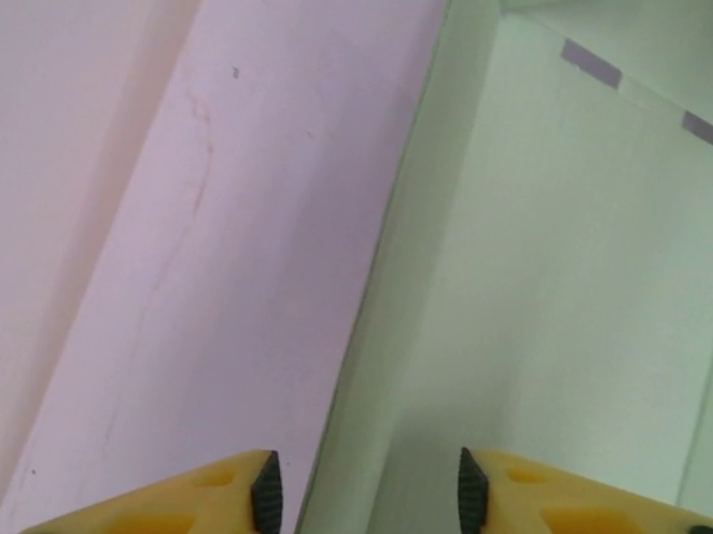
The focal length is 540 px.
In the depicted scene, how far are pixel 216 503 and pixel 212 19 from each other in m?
0.300

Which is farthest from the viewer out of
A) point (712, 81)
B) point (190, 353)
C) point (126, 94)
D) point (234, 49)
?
point (126, 94)

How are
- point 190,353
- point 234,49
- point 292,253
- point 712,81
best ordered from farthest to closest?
1. point 234,49
2. point 190,353
3. point 292,253
4. point 712,81

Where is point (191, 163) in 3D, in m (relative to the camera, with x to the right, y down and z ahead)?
(-0.090, -0.057, 0.295)

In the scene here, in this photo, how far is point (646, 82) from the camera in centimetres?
16.5

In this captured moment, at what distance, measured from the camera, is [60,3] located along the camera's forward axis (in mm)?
277

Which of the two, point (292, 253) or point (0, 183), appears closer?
point (292, 253)

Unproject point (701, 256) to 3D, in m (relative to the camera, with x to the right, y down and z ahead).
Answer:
(0.104, -0.003, 0.160)

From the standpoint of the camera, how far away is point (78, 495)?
29.9cm

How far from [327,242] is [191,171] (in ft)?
0.342

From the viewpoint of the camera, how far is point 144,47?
315mm

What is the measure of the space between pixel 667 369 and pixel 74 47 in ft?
1.030

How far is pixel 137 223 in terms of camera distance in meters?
0.313

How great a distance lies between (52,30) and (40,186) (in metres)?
0.082

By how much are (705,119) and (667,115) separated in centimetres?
1.1

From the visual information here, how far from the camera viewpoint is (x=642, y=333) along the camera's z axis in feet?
0.540

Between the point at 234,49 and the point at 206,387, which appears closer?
the point at 206,387

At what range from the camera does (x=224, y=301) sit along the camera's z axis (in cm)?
26.4

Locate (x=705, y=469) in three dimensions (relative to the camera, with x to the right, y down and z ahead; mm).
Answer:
(100, 58, 151)

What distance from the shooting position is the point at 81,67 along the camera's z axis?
294 millimetres

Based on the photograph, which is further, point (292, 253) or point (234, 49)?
point (234, 49)

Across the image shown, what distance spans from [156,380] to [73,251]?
105 millimetres

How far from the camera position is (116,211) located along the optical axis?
325 millimetres
